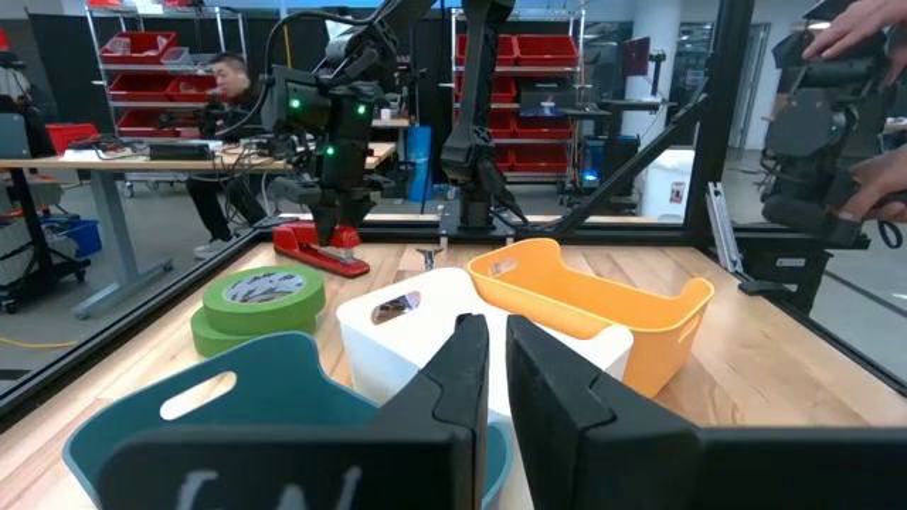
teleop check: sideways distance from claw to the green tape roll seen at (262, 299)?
Left 20.4 centimetres.
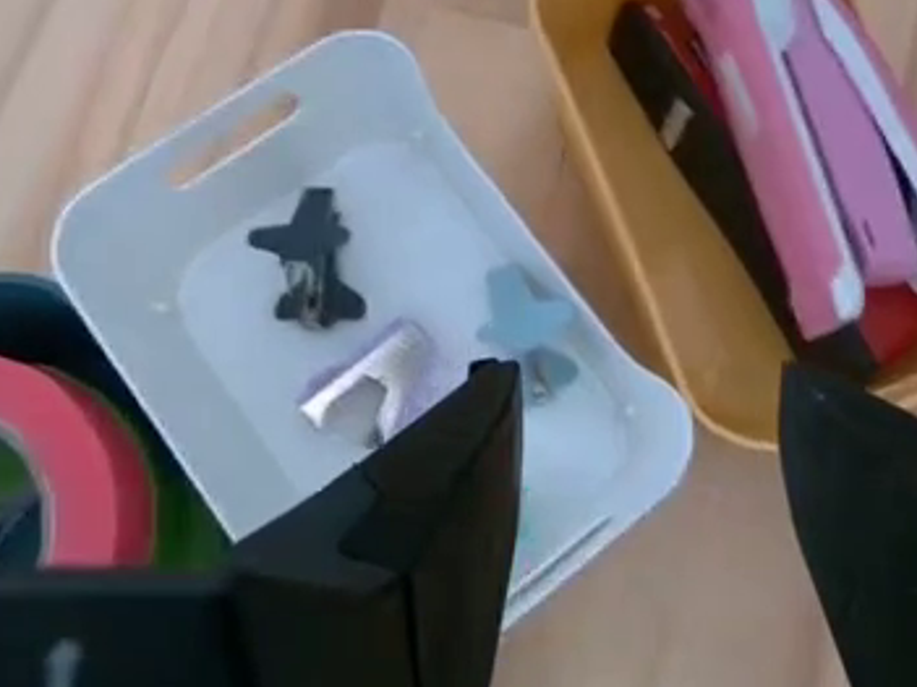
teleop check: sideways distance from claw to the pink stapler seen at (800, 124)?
Right 7.0 centimetres.
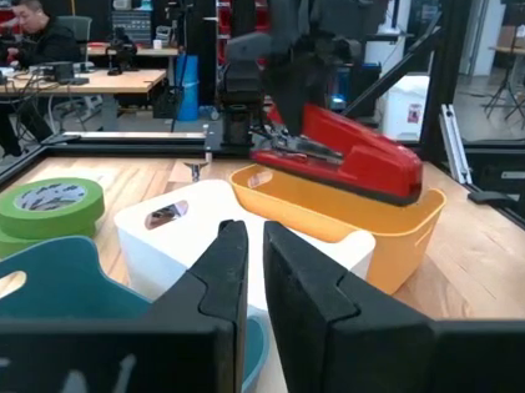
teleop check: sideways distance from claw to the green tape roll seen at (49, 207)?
Left 20.4 centimetres.
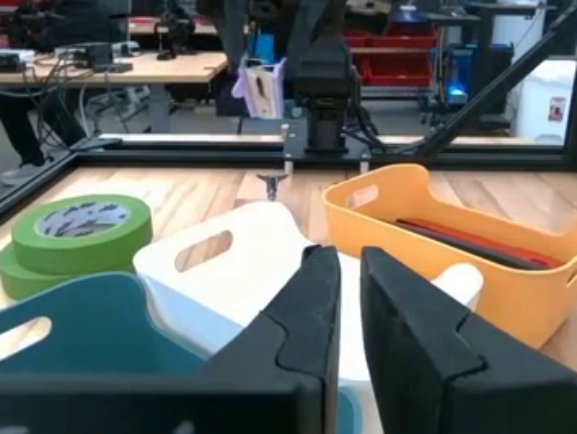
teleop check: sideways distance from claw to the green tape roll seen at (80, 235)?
Left 20.3 centimetres.
